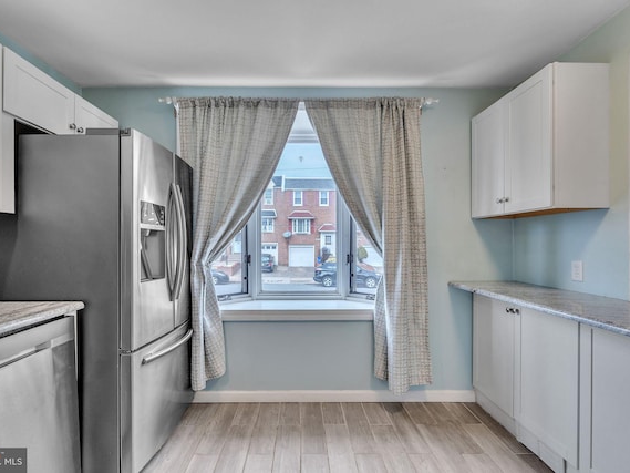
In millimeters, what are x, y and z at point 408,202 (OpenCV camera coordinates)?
(692, -256, 2613)

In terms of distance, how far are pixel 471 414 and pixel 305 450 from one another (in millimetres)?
1269

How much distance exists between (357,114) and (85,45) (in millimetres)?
1820

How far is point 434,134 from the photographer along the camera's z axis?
2771 mm

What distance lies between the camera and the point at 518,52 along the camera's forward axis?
2.27 m

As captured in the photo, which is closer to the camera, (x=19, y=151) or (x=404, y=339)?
(x=19, y=151)

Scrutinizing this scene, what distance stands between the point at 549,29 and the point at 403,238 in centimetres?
149

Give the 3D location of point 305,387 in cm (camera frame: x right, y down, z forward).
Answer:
(-8, 117, 268)

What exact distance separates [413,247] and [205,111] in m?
1.85

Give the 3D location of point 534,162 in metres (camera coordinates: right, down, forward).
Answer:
(1.29, -0.44, 2.09)

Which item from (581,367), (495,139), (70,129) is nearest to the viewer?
(581,367)

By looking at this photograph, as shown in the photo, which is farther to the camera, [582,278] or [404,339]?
[404,339]

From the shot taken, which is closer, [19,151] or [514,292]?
[19,151]

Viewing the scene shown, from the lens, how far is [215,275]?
2876mm

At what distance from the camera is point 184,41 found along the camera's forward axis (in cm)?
206

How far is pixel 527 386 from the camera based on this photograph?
2027 millimetres

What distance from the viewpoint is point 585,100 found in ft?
6.44

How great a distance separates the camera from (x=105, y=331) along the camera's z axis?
67.2 inches

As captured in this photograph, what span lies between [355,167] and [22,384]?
2.22 m

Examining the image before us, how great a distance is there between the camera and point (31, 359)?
1364mm

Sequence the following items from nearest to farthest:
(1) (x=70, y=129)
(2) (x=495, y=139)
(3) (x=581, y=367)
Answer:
(3) (x=581, y=367) < (1) (x=70, y=129) < (2) (x=495, y=139)

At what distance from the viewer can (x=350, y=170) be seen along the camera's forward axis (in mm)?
2621

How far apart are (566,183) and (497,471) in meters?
1.62
